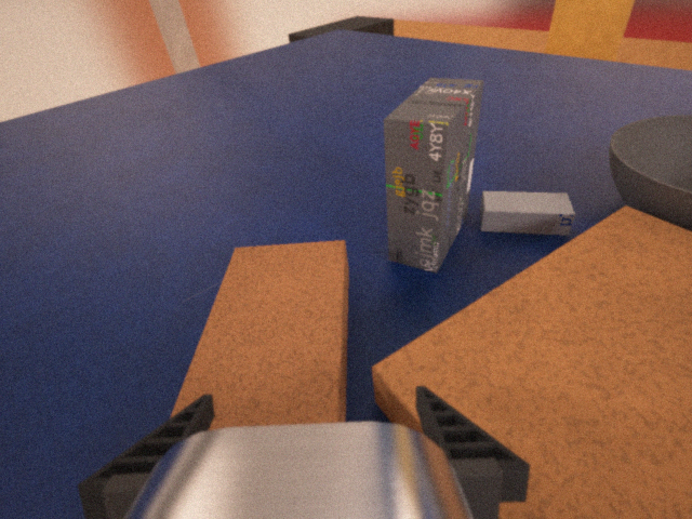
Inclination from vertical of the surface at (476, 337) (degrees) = 90
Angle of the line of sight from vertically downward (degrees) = 50
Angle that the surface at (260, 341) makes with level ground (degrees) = 0
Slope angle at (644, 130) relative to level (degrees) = 75
